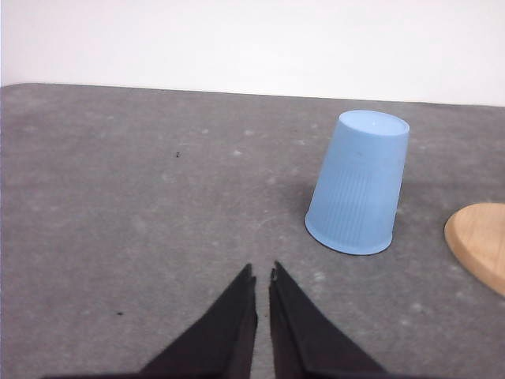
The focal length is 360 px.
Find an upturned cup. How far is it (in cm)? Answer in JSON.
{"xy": [359, 184], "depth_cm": 30.0}
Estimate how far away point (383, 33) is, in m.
0.676
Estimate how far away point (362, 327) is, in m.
0.257
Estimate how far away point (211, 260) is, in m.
0.303
